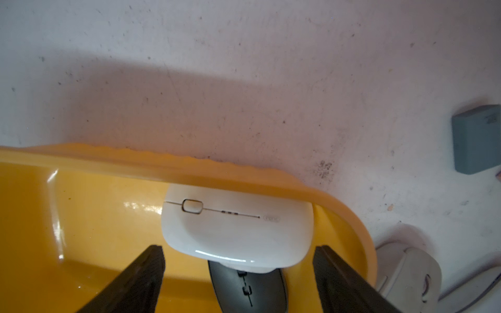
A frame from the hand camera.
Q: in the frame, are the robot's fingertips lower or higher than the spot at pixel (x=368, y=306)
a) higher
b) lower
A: a
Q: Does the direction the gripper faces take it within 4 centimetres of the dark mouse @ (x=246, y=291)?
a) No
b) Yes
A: a
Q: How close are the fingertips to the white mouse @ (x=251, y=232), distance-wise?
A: 1.3 centimetres.
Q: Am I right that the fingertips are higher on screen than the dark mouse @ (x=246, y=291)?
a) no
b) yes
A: b
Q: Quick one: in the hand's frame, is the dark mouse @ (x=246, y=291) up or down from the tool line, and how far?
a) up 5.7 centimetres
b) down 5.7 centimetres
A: b
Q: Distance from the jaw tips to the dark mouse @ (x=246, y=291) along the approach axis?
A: 1.4 centimetres.
